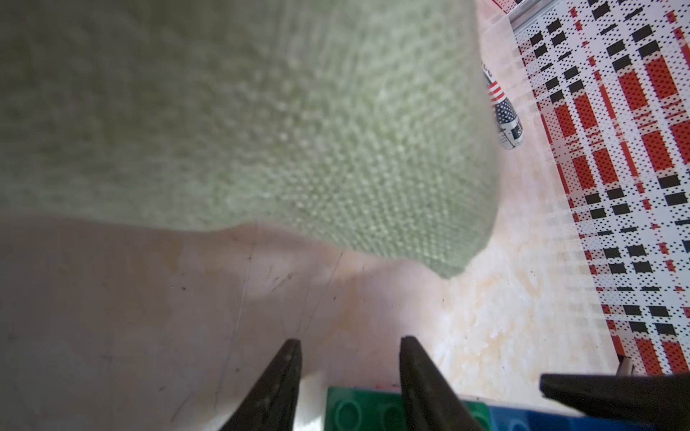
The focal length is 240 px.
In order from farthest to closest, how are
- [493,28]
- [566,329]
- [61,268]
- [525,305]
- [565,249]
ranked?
[493,28], [565,249], [566,329], [525,305], [61,268]

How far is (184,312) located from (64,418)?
0.138 feet

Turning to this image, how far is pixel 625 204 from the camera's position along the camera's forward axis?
1.542 ft

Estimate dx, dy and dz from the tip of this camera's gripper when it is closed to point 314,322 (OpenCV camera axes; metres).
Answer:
(-0.020, 0.008, 0.043)

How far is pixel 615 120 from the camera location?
46.9 centimetres

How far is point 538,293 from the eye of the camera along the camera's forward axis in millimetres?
313

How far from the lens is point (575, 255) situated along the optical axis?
431 millimetres

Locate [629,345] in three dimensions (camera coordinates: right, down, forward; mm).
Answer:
(565, 251, 486)

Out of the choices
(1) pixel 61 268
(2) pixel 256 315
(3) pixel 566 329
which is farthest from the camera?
(3) pixel 566 329

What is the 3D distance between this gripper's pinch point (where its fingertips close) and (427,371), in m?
0.033

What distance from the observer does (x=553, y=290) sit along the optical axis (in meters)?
0.341

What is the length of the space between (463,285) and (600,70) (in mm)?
570

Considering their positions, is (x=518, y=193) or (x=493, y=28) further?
(x=493, y=28)

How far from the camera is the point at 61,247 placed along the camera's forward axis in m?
0.090

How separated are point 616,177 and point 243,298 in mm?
687

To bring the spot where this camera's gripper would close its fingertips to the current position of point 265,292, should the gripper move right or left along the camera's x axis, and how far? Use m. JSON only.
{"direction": "left", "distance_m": 0.044}

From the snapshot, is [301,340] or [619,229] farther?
[619,229]

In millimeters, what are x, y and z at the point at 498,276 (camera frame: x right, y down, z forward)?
(163, 65, 264)

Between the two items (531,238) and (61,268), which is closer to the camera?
(61,268)

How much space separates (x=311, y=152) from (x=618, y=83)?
0.708m

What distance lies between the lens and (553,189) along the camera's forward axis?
441mm

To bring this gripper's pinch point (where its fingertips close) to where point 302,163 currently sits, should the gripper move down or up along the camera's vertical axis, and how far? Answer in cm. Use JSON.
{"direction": "up", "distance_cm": 5.8}

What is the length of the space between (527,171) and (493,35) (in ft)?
0.843

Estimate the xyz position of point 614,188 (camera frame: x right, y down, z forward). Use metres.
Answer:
(0.527, -0.046, 0.478)

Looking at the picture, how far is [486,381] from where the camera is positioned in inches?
8.42

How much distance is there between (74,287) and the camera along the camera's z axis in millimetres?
89

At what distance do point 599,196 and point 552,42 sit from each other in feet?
1.079
